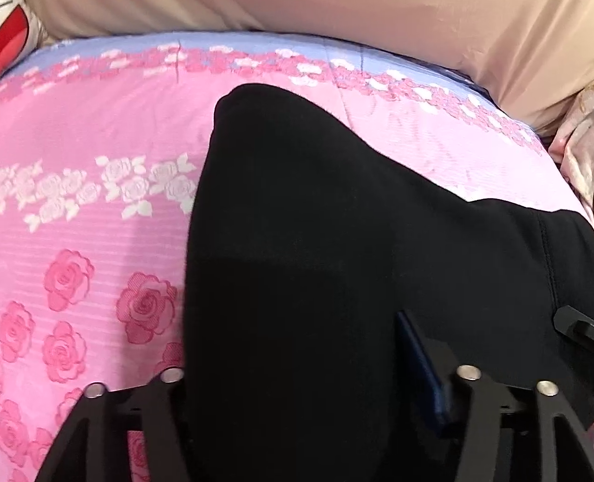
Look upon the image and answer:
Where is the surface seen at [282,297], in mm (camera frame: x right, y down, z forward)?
(-5, 19, 97)

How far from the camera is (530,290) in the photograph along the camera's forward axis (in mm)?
164

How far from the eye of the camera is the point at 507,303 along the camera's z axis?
0.509 ft

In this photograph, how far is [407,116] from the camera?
0.325m

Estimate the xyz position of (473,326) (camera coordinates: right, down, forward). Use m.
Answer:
(0.104, 0.051, 0.142)

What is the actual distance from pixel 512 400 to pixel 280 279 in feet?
0.295

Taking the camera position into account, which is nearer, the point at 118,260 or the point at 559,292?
the point at 118,260

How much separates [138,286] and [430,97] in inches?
18.76

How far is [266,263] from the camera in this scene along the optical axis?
105 millimetres

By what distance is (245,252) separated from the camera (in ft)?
0.348

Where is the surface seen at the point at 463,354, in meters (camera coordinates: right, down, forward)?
(0.090, 0.063, 0.130)

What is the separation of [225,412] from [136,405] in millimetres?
31

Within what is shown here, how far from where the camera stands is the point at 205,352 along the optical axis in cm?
8.2

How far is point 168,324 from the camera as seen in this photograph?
12.7 cm

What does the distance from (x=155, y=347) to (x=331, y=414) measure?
88mm

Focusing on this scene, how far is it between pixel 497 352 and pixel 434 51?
53.2 centimetres

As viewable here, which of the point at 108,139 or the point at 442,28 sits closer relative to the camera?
the point at 108,139

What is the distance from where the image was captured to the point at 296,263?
0.108 meters

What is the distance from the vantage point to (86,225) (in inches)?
5.77

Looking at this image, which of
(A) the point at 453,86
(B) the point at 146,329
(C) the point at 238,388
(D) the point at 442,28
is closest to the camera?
(C) the point at 238,388

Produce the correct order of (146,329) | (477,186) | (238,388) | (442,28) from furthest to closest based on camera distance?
(442,28)
(477,186)
(146,329)
(238,388)

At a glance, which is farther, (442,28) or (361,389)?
(442,28)
